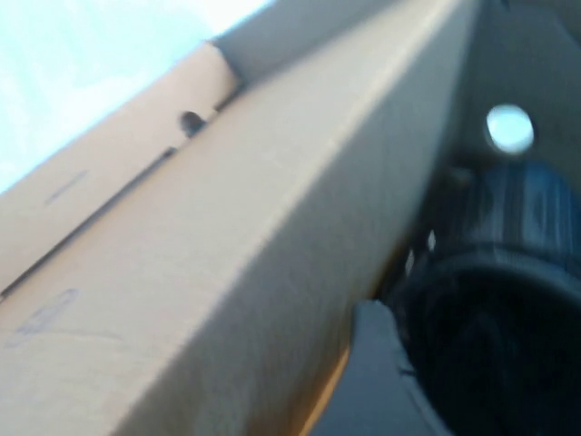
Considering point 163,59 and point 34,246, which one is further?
point 163,59

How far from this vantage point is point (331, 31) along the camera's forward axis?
1.084ft

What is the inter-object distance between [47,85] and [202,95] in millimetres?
116

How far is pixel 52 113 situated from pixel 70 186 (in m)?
0.04

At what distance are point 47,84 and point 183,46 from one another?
0.374 feet

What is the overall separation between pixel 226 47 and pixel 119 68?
9.6 cm

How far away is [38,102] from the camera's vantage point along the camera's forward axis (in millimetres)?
287

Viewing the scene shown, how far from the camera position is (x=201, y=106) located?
380 mm

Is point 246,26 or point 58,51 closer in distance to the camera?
point 58,51

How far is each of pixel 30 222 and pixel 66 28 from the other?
0.337 ft

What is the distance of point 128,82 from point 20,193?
0.10 meters

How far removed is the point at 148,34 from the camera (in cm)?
34.2

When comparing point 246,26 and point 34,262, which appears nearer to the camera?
point 34,262

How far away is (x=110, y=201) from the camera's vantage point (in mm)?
320

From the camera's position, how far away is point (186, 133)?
1.208ft

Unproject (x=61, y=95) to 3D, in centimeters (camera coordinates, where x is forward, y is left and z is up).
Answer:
(29.9, 12.2, 7.0)

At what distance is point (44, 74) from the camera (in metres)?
0.28

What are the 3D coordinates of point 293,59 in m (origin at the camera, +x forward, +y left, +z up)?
(0.359, -0.004, 0.108)

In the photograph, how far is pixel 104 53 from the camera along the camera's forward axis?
0.32 metres

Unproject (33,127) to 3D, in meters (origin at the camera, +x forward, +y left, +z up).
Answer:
(0.289, 0.133, 0.051)

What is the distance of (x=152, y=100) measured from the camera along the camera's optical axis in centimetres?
35.3
